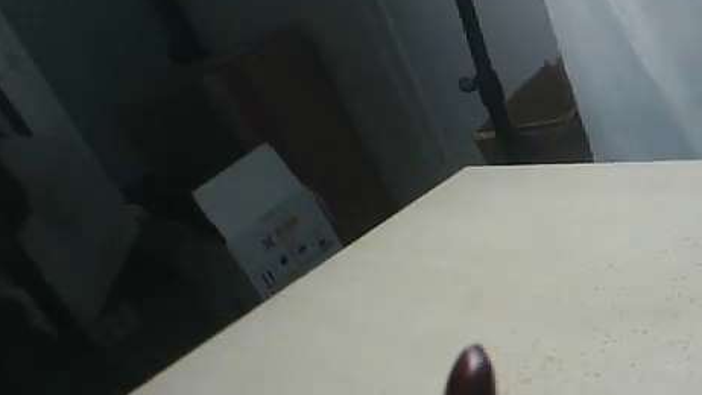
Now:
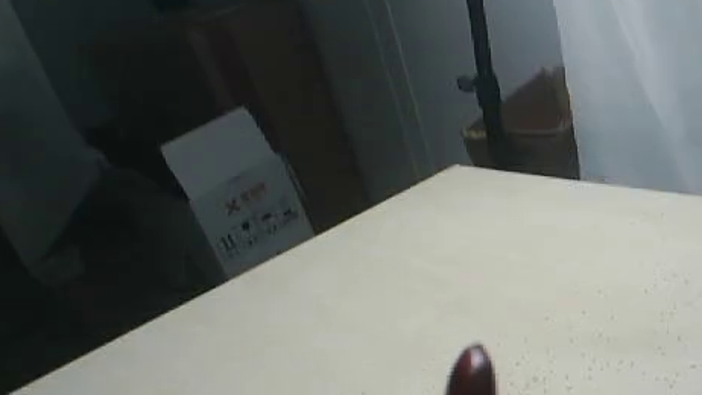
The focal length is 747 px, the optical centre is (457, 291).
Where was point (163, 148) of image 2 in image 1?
[194, 193]
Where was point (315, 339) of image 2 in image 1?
[339, 352]
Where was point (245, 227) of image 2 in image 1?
[283, 261]
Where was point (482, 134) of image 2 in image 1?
[491, 133]
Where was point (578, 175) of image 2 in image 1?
[590, 159]
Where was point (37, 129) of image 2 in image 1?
[76, 194]
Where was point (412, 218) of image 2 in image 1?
[427, 223]
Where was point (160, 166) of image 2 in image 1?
[194, 211]
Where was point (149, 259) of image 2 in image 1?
[197, 302]
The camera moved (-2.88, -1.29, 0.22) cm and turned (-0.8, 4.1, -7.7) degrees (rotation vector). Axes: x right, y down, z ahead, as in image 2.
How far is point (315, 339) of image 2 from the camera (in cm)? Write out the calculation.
Match in image 1: (339, 352)
Lens distortion: small
With the camera's turn undone = (339, 352) rotated by (0.8, -4.1, 7.7) degrees = (277, 322)
Parallax in x = 277 − 315 = -38 px
Pixels from centre = 277 − 457 = -180 px
Depth = (focal length × move right − pixels from centre × move ahead) ÷ parallax = (747 × (-2.88) − (-180) × 0.22) ÷ (-38) = (-2151.36 − (-39.6)) ÷ (-38) = -2111.76 ÷ (-38) = 55.6 cm
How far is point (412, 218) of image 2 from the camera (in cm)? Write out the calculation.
Match in image 1: (427, 223)
Lens distortion: small
With the camera's turn undone = (427, 223) rotated by (0.8, -4.1, 7.7) degrees = (383, 205)
Parallax in x = 383 − 412 = -29 px
Pixels from centre = 383 − 457 = -74 px
Depth = (focal length × move right − pixels from centre × move ahead) ÷ parallax = (747 × (-2.88) − (-74) × 0.22) ÷ (-29) = (-2151.36 − (-16.28)) ÷ (-29) = -2135.08 ÷ (-29) = 73.6 cm
